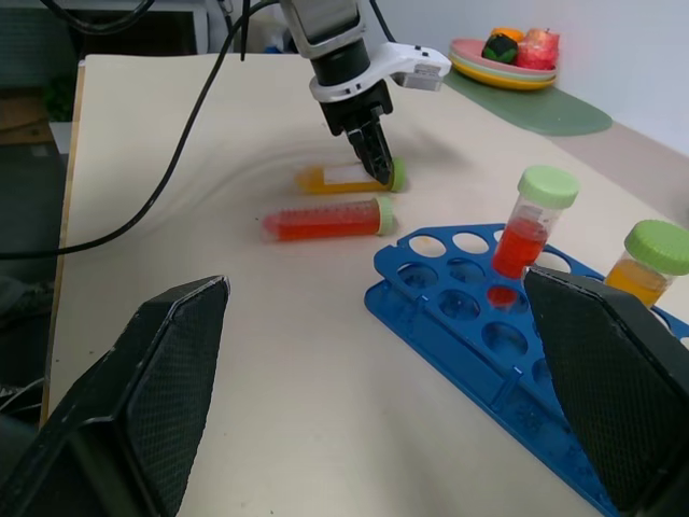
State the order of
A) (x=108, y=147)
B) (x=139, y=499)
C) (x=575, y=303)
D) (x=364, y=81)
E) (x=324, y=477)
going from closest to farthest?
(x=139, y=499)
(x=575, y=303)
(x=324, y=477)
(x=364, y=81)
(x=108, y=147)

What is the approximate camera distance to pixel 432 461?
0.232 meters

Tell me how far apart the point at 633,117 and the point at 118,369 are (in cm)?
78.4

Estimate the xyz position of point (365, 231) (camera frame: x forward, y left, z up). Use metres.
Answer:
(0.367, -0.022, 0.023)

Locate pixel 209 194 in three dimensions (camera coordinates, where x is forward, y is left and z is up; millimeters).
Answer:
(391, 120, 58)

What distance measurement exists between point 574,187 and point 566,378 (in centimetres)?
20.6

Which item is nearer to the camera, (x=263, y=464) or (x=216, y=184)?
(x=263, y=464)

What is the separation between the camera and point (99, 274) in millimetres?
304

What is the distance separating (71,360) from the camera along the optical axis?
0.827 feet

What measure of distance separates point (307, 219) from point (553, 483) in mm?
245

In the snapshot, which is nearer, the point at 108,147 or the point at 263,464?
the point at 263,464

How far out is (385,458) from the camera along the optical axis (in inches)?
9.07

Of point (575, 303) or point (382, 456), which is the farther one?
point (382, 456)

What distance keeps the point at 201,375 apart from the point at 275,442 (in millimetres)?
170

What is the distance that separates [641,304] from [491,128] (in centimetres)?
57.2

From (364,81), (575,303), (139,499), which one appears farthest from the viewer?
(364,81)

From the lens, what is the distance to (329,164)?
0.455m

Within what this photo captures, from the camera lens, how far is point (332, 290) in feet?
1.056

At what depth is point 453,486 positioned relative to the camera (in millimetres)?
223

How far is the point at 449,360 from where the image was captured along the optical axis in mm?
270

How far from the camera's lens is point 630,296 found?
0.074 meters

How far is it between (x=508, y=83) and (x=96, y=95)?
2.033 feet

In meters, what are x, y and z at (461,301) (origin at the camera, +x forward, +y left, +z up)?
(0.280, -0.080, -0.029)
